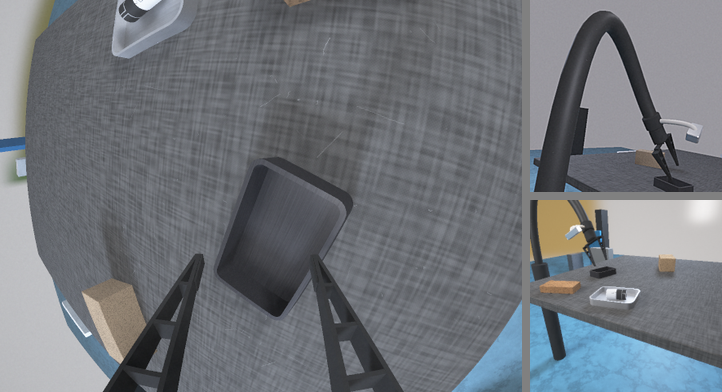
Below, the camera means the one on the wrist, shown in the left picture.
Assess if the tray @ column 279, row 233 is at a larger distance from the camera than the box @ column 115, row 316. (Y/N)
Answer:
N
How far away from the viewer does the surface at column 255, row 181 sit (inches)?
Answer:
7.6 in
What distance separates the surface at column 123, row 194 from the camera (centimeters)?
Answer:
32.1 cm
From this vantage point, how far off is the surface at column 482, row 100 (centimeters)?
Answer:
11.7 cm
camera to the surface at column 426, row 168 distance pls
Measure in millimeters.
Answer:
147 mm
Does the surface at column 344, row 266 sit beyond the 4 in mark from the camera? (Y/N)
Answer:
Y
